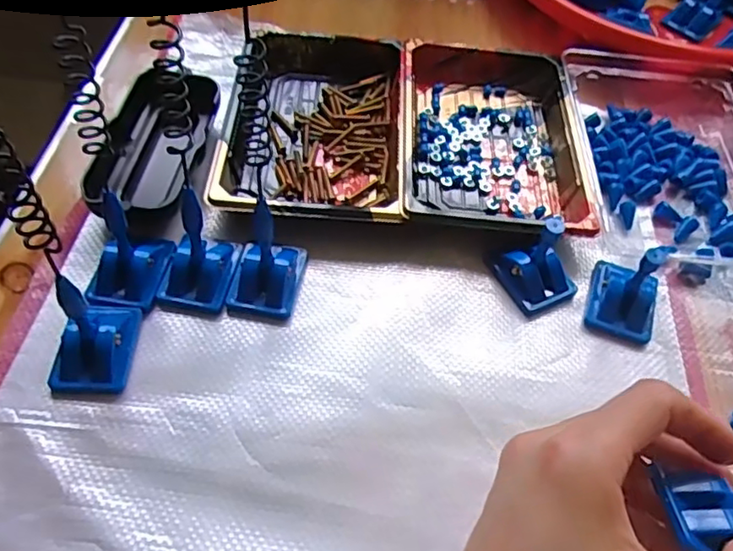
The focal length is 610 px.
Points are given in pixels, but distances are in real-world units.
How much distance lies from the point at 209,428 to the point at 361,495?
0.247 ft

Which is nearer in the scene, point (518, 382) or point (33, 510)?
point (33, 510)

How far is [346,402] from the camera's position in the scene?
0.941 ft

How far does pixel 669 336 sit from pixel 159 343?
0.861 feet

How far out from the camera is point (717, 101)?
40.7 cm

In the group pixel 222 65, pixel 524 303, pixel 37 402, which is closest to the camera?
pixel 37 402

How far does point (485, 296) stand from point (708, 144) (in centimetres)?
21.5

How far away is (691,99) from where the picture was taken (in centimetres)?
42.0

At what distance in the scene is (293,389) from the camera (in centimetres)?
29.1

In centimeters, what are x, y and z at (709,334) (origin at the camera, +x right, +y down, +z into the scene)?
(18.1, 3.1, 32.2)

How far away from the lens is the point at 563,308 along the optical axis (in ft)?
1.084

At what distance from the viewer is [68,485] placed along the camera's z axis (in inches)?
10.13

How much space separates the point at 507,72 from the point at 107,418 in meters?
0.336

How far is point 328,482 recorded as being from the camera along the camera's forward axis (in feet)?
0.872

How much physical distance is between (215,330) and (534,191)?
20.7 cm

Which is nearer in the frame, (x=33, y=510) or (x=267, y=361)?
(x=33, y=510)

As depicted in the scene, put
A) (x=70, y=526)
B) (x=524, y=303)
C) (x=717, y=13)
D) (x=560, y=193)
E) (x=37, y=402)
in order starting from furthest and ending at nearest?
(x=717, y=13) > (x=560, y=193) > (x=524, y=303) > (x=37, y=402) > (x=70, y=526)

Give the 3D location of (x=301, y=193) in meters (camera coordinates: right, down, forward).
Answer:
(-0.038, -0.049, 0.362)

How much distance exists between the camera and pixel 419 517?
257mm

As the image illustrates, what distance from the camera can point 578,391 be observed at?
0.299m

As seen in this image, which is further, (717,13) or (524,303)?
(717,13)

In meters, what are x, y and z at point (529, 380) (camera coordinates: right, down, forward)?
(0.080, 0.052, 0.300)

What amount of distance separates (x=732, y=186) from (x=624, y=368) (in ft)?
0.537
